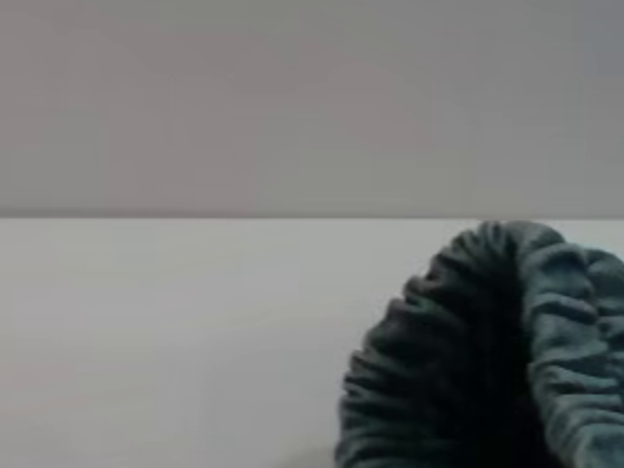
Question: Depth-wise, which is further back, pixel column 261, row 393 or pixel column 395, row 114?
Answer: Pixel column 395, row 114

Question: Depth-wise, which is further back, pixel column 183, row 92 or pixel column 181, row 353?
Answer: Pixel column 183, row 92

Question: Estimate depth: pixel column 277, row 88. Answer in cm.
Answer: Approx. 41.7 cm

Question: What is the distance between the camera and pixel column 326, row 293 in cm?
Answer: Approx. 39.1 cm

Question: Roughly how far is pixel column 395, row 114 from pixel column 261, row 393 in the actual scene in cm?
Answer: Approx. 12.7 cm

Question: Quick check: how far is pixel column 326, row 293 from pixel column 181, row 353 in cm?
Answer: Approx. 5.8 cm

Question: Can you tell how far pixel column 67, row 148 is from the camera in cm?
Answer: Approx. 40.8 cm

